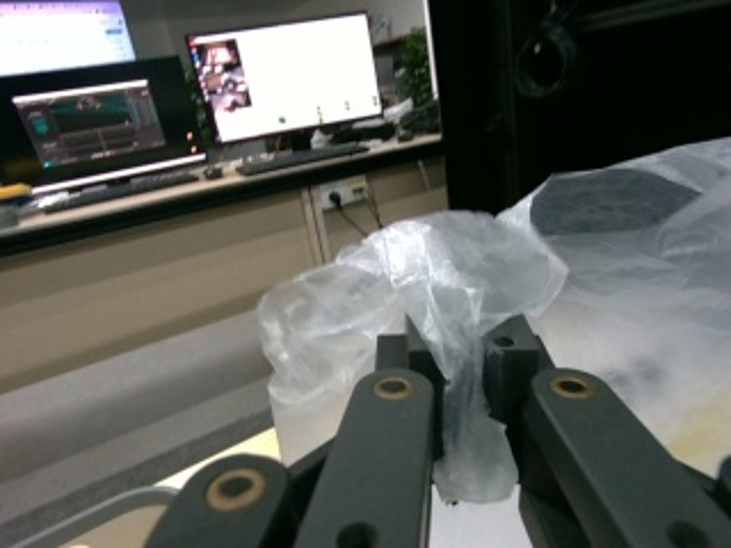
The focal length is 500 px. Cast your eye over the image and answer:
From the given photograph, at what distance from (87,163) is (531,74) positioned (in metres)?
1.403

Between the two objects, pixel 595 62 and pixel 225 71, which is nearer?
pixel 595 62

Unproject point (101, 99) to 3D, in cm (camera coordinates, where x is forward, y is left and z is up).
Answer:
(165.1, 83.2, 55.6)

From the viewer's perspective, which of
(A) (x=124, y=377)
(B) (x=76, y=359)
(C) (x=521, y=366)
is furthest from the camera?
(A) (x=124, y=377)

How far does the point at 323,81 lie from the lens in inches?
70.20

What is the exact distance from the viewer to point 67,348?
142.5 cm

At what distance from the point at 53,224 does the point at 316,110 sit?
3.380 feet

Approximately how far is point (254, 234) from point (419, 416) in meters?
1.588

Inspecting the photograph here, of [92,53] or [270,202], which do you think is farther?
[92,53]

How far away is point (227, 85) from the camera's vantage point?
172.9cm

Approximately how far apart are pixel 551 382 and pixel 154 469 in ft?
5.649

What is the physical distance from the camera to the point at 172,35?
4.300m

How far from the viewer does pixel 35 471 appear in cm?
164.9

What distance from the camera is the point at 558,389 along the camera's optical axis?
7.0 cm

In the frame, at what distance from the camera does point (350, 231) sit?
175.5 centimetres

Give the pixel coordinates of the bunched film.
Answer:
(430, 297)

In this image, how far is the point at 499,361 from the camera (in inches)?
3.11

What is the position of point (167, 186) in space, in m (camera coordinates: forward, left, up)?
(1.571, 0.597, 0.269)
